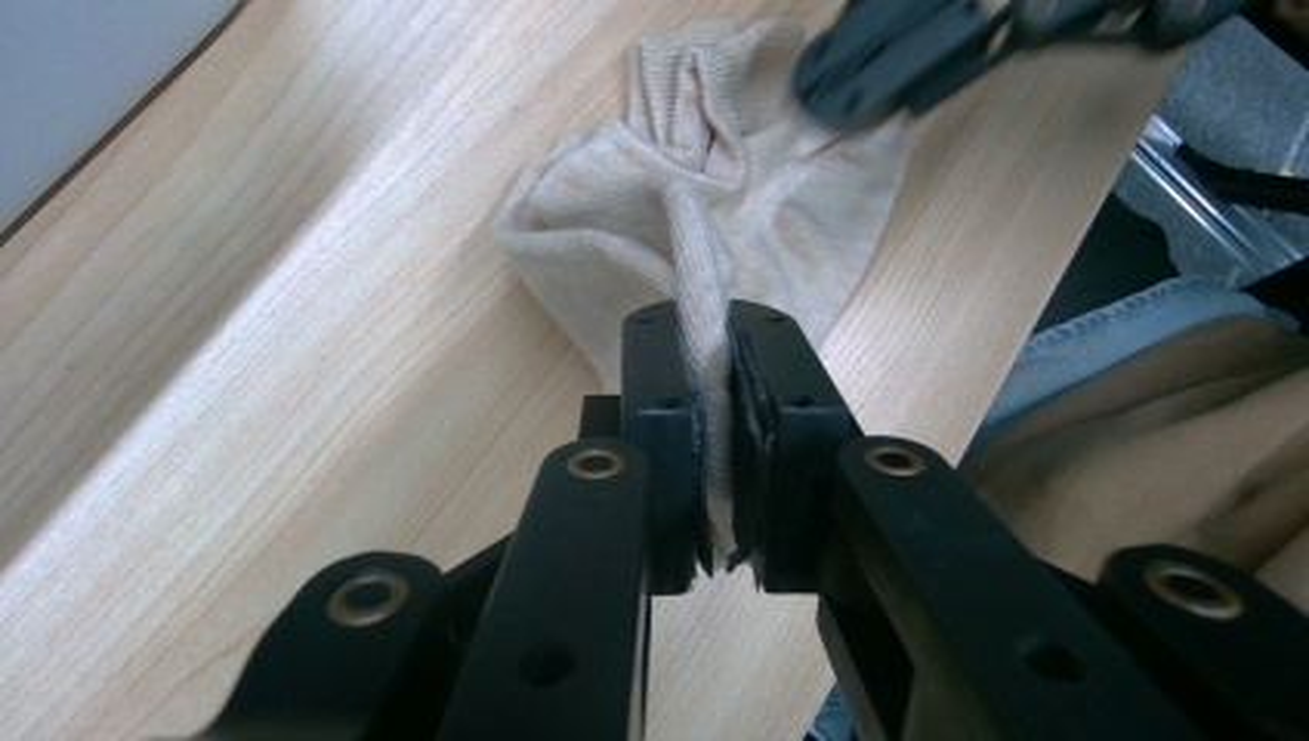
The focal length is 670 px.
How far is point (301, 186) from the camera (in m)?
0.163
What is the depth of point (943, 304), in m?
0.204
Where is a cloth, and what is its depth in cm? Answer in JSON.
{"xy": [727, 140], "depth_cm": 18.4}
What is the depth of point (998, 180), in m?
0.216
